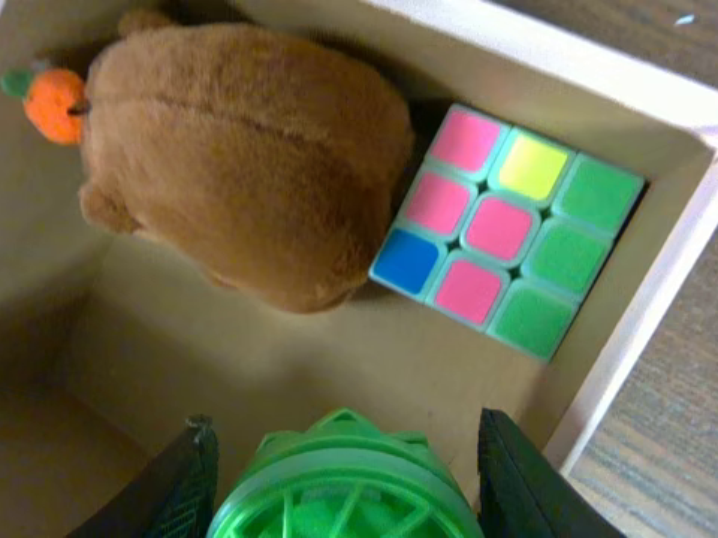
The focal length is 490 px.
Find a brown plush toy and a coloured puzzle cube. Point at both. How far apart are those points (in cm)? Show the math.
Brown plush toy: at (247, 141), depth: about 10.7 cm
Coloured puzzle cube: at (516, 206), depth: about 12.1 cm
Offset in the image plane: about 6.6 cm
Depth offset = 12.1 - 10.7 = 1.4 cm
Total distance = sqrt(offset in the image plane^2 + depth offset^2) = sqrt(6.6^2 + 1.4^2) = 6.7 cm
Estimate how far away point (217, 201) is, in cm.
11.2
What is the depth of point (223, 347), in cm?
21.1
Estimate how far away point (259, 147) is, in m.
0.107
